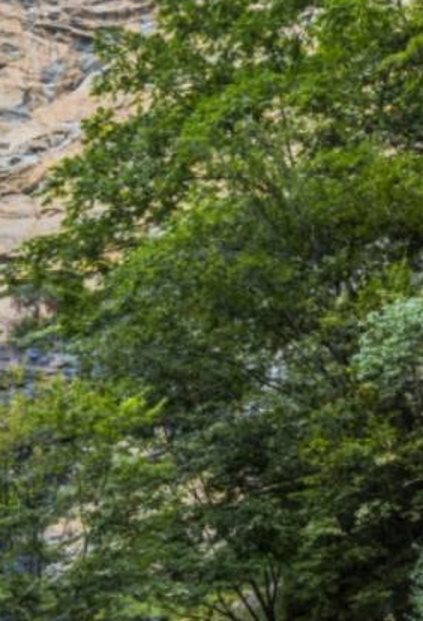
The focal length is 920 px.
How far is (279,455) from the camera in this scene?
36.2ft

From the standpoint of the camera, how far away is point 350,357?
36.1ft

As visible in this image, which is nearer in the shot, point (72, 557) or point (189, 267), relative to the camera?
point (72, 557)

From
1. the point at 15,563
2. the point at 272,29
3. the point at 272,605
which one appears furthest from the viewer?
the point at 272,29

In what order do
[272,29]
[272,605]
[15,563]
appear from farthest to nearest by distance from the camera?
[272,29], [272,605], [15,563]

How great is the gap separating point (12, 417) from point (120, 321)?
9.50 feet

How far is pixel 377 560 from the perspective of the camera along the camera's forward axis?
10919 mm

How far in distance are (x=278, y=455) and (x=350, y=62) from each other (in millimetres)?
5541

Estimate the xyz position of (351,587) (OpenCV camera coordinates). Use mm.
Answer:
(1751, 3446, 11302)

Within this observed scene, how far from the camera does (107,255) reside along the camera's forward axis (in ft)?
52.8

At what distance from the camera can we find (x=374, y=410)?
10285 millimetres

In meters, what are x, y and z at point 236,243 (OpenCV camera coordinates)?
(0.29, -0.80, 11.89)

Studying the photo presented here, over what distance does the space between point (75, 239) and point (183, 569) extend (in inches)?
267

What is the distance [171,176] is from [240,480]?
4.89m

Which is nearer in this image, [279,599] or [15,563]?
[15,563]

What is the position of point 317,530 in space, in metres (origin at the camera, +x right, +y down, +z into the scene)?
(1.12, 2.32, 9.63)

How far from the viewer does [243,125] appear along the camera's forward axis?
12.5m

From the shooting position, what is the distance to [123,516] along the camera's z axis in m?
9.60

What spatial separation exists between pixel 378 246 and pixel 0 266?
64.5 ft

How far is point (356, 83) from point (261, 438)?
205 inches

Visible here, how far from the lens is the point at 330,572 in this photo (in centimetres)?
1047

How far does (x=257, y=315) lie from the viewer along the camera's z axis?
11.8m

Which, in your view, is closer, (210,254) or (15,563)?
(15,563)
